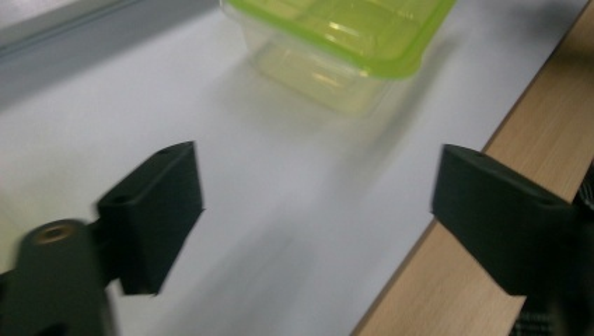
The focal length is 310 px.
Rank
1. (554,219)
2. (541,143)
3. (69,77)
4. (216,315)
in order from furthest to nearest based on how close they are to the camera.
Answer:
(541,143), (69,77), (216,315), (554,219)

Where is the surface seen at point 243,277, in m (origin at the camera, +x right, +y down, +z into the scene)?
(-0.024, 0.048, 0.134)

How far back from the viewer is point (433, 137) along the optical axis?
0.188 metres

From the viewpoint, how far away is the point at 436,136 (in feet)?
0.619

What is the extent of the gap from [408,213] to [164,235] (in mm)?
123

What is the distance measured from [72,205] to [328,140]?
0.134 meters

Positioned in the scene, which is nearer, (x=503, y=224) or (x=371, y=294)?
(x=503, y=224)

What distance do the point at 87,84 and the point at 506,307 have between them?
0.257m

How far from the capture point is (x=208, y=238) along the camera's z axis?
0.142m

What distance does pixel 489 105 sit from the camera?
0.686 feet

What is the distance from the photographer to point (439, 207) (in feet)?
0.327

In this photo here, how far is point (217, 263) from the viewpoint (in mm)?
136

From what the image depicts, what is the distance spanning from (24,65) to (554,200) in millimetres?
261

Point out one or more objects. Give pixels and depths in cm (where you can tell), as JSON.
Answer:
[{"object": "wooden strip", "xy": [533, 133], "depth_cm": 21.3}, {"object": "rectangular container", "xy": [343, 42]}]

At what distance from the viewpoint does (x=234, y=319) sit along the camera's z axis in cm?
12.5

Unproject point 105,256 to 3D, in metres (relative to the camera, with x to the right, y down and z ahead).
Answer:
(-0.044, 0.020, 0.070)

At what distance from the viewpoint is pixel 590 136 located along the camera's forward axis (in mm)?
206
